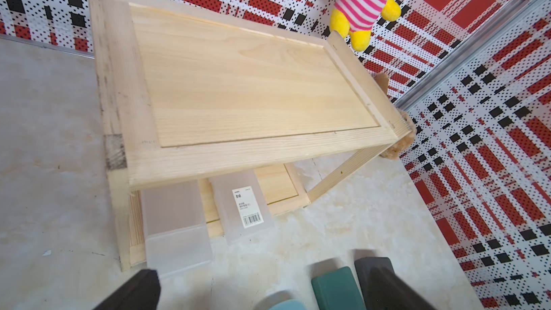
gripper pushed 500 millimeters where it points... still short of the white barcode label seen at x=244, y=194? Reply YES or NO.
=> NO
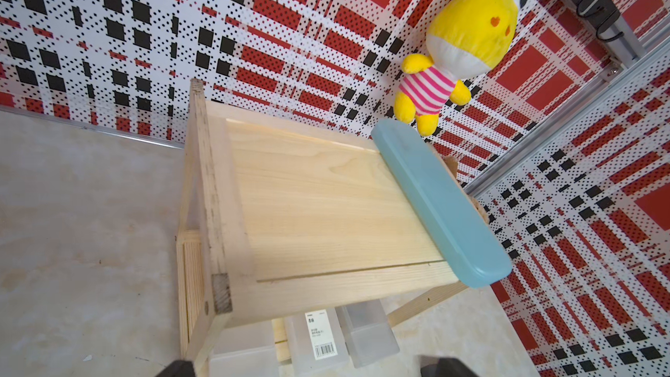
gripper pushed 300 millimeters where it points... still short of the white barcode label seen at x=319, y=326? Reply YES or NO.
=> NO
